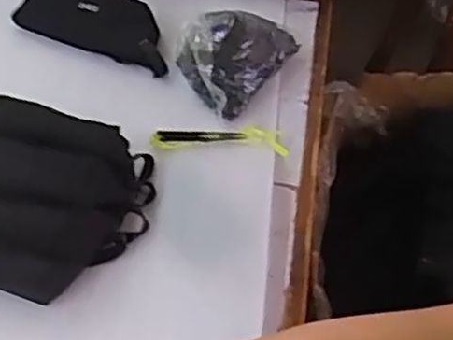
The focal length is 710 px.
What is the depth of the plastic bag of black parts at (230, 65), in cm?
88.8
